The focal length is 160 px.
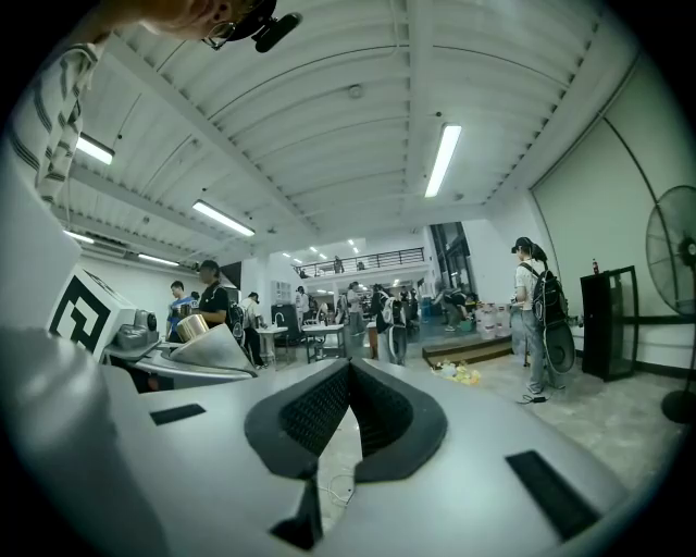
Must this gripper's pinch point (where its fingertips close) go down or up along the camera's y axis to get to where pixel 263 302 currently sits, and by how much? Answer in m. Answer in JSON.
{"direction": "down", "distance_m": 0.544}

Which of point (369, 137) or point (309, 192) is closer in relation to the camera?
point (369, 137)

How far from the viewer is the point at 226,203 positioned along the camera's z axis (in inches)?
84.44

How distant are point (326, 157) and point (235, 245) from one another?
3.041 meters

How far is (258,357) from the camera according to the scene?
2803mm

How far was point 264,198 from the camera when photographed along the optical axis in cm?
225.0

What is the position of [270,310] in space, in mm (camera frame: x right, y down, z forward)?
(-1904, 797, 3752)

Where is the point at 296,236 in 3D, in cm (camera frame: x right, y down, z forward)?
(-119.9, -95.0, 363.3)

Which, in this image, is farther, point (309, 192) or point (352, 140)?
point (309, 192)

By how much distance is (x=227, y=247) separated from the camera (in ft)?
12.066

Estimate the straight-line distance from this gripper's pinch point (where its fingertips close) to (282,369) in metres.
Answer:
3.452

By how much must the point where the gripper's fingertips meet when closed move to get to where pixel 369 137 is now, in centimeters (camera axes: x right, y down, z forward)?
(23.3, -158.8, 136.8)

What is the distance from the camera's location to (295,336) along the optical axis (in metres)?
3.640

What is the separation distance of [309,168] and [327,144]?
423mm

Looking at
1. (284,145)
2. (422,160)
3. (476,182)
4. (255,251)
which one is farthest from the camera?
(255,251)

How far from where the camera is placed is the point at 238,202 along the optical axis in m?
2.200

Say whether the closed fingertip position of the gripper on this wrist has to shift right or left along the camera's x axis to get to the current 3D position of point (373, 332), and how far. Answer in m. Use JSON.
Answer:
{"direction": "right", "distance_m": 0.434}

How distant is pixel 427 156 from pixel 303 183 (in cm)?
171.1

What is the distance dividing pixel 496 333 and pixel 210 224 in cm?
581.1

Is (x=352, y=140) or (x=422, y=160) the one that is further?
(x=422, y=160)

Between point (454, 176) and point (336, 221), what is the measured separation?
2.276 meters

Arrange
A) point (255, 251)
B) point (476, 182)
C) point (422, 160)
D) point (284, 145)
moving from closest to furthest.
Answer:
point (284, 145)
point (422, 160)
point (476, 182)
point (255, 251)

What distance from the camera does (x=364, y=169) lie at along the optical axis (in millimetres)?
1960

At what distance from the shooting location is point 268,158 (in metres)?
1.561

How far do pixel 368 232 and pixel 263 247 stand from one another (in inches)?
101.39

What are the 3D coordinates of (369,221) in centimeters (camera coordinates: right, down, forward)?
(43.1, -117.8, 331.3)

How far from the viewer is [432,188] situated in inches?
75.11
